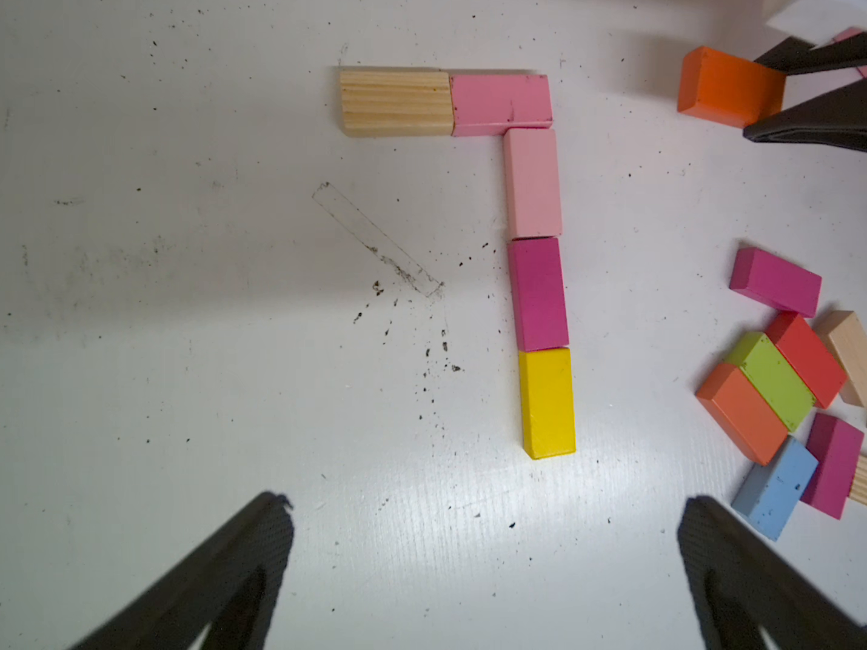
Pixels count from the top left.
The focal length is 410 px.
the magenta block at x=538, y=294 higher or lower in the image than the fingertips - higher
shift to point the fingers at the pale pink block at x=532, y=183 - right by 1.0 inches, up by 1.2 inches
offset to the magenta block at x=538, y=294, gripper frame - right by 1.2 inches, down by 0.9 inches, forward by 5.8 inches
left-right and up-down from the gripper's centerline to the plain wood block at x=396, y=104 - left by 2.0 inches, up by 2.8 inches
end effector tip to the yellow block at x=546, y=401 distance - 5.7 inches
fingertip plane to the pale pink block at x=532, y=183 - 6.9 inches
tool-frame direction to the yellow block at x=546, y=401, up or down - down
